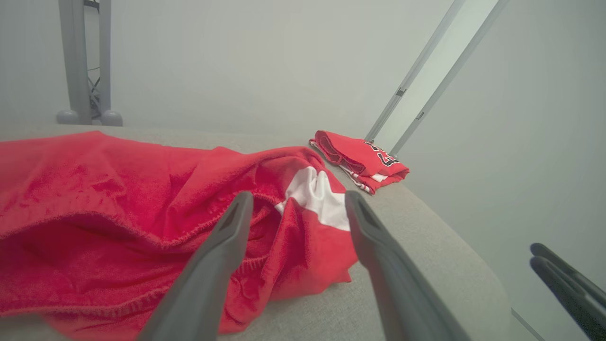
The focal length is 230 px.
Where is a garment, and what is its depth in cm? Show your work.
Position in the image: (373, 168)
Edge pixels: (320, 130), (391, 183)
Apparent size = sqrt((391 - 320)**2 + (183 - 130)**2) = 89 px
True size ~ 18.8 cm
Depth = focal length * true size / apparent size = 230 * 18.8 / 89 = 48.6 cm
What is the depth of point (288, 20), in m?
0.569
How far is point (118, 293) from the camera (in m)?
0.141
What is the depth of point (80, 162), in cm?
12.7
